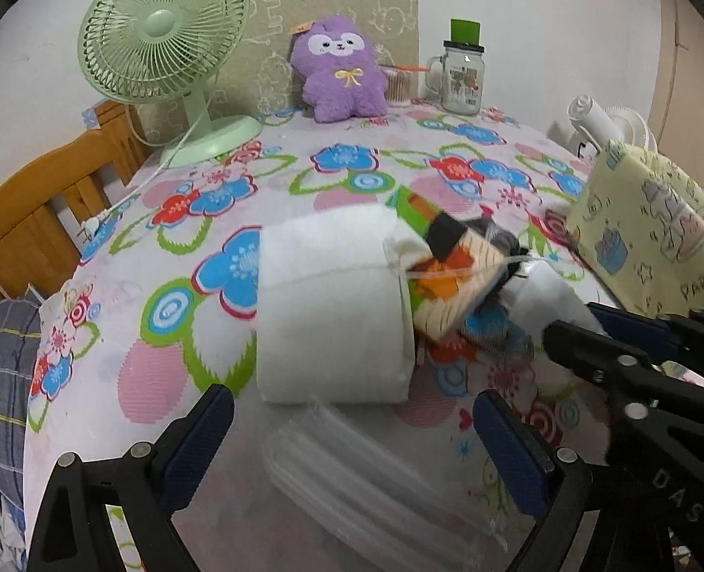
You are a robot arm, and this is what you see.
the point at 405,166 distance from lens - 293 millimetres.
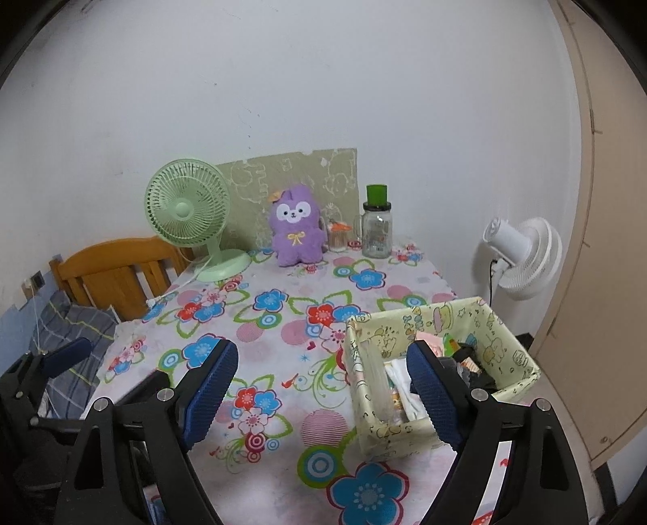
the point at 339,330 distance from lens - 415 millimetres.
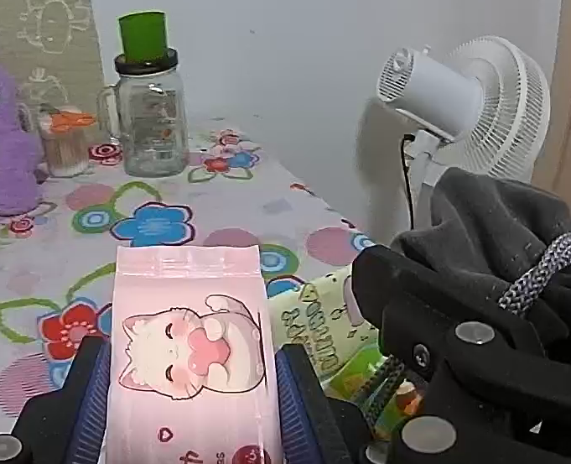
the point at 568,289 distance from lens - 99 millimetres.
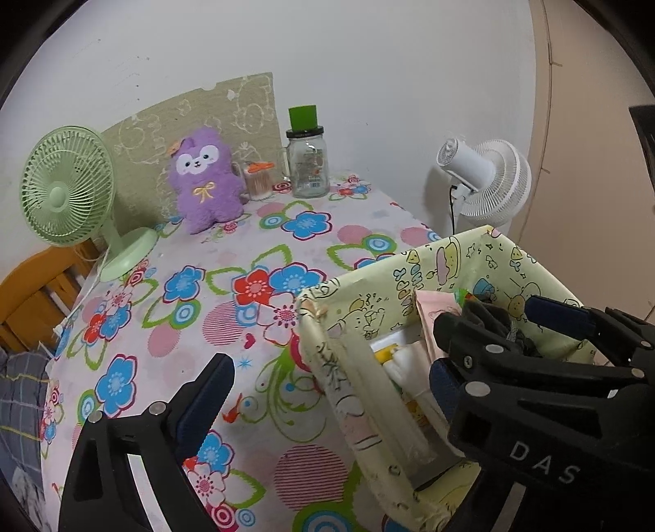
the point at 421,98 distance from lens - 527 millimetres.
